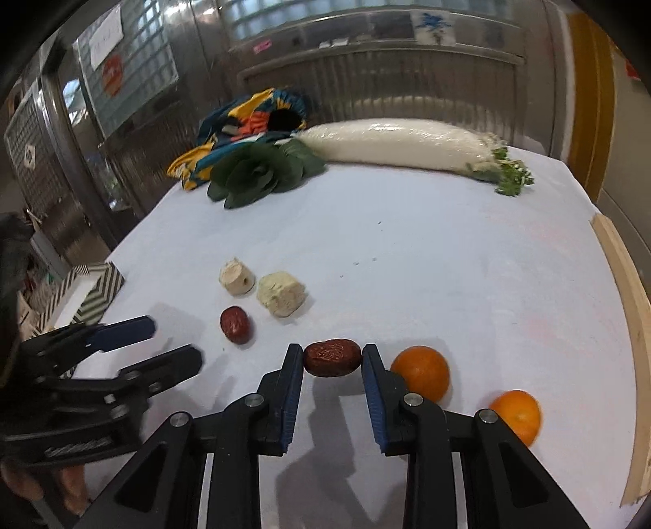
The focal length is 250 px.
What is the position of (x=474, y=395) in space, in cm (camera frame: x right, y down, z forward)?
(8.2, 6.0, 11.5)

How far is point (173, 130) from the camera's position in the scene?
1.886 ft

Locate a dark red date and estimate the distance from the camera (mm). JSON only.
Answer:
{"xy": [333, 357], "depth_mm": 116}

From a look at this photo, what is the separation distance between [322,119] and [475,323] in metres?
0.544

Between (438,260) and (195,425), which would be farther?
(438,260)

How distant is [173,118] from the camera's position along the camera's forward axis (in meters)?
0.539

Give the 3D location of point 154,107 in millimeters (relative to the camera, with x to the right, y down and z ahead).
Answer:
(-566, -593, 506)

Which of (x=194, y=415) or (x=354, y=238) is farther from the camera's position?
(x=354, y=238)

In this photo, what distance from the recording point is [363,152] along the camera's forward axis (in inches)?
12.17

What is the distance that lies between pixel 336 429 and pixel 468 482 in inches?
3.18

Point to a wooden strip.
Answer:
(627,293)

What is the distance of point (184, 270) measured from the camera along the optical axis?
9.66 inches

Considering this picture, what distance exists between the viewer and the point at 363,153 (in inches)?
12.20

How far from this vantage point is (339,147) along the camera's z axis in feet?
1.042

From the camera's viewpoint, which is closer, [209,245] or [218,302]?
[218,302]

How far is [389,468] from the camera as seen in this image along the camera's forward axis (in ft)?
0.330

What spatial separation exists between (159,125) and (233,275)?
816mm

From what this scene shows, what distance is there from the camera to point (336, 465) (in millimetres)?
107

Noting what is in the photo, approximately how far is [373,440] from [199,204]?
415mm
